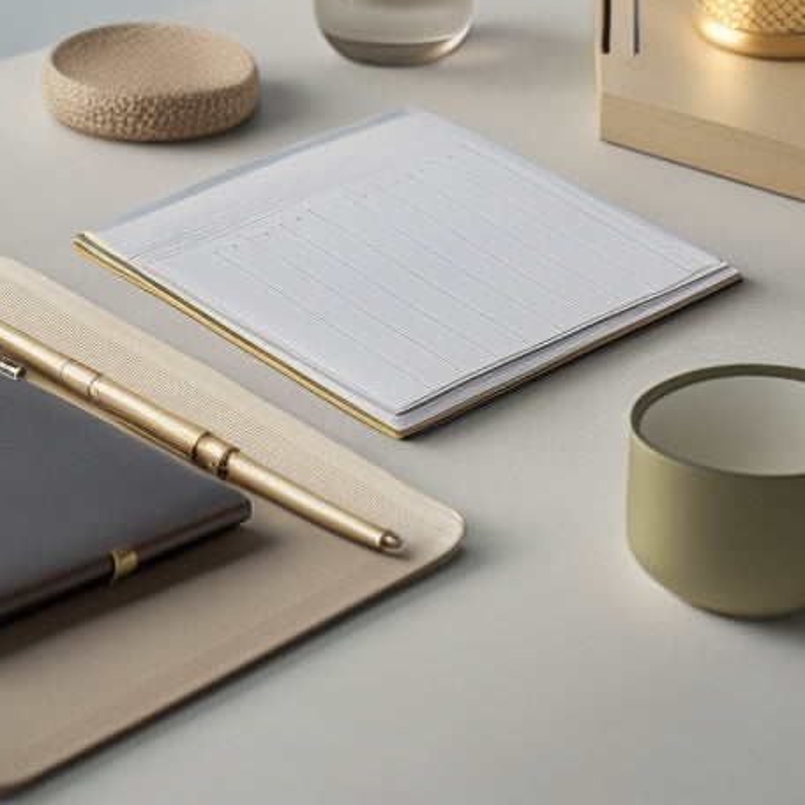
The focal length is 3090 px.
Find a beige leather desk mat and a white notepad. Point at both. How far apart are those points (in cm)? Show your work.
Beige leather desk mat: pixel (71, 639), depth: about 91.8 cm
White notepad: pixel (405, 267), depth: about 113.1 cm
Offset in the image plane: about 15.6 cm
Depth offset = 113.1 - 91.8 = 21.3 cm
Straight-line distance = sqrt(offset in the image plane^2 + depth offset^2) = sqrt(15.6^2 + 21.3^2) = 26.4 cm
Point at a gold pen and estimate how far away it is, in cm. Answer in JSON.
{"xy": [157, 422], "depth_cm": 101.5}
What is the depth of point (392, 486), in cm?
99.3
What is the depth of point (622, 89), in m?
1.245
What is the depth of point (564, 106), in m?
1.292
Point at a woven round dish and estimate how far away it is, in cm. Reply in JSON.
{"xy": [149, 82], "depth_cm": 128.4}
